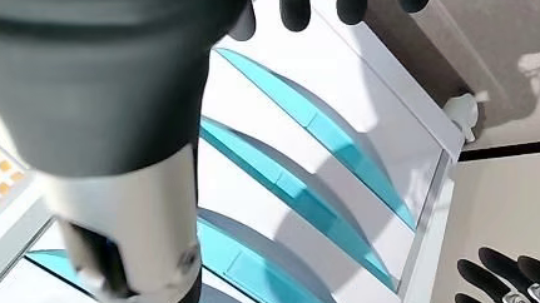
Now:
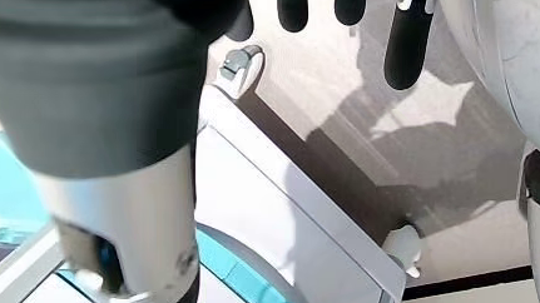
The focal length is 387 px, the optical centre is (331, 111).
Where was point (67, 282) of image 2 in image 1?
hidden
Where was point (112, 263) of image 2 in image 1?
on the gripper
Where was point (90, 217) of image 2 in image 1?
on the gripper
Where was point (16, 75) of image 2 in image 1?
on the gripper
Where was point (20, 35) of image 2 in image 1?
on the gripper
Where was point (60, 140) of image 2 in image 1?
on the gripper
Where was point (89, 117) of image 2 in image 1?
on the gripper
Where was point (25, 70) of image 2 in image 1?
on the gripper
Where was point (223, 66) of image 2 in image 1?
out of view
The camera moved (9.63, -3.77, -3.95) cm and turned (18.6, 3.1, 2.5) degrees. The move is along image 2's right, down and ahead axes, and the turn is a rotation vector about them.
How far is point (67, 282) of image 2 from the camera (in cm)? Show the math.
In image 1: hidden, so can't triangulate
Depth by eye ≈ 47.6 cm
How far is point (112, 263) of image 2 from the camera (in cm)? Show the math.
In image 1: it moves with the camera, so can't triangulate
Depth by eye ≈ 6.5 cm
